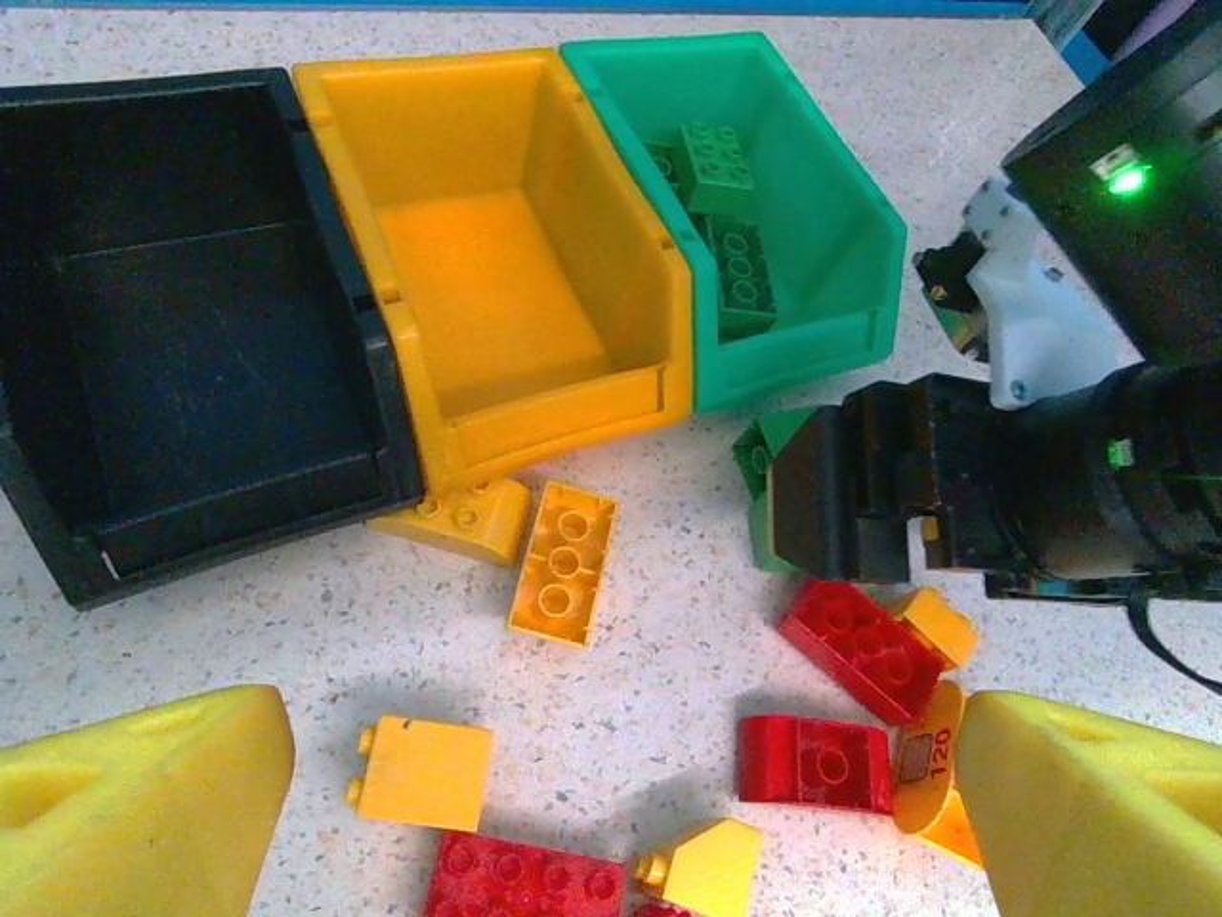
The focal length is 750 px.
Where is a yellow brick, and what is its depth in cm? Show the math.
Location: (426, 772)
Edges: (367, 765), (486, 782)
Apparent size = √((486 - 367)² + (782 - 765)²) = 120 px
Actual size ≈ 3.9 cm
Depth = focal length × actual size / apparent size = 750 × 3.9 / 120 = 24.4 cm
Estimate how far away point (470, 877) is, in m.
0.242
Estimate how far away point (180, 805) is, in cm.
7.3
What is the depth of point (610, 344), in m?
0.360
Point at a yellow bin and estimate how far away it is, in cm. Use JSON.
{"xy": [531, 281], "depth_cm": 37.6}
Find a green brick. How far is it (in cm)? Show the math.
Location: (711, 163)
Edges: (676, 170), (749, 170)
Apparent size = 749 - 676 = 73 px
Actual size ≈ 3.8 cm
Depth = focal length × actual size / apparent size = 750 × 3.8 / 73 = 39.0 cm
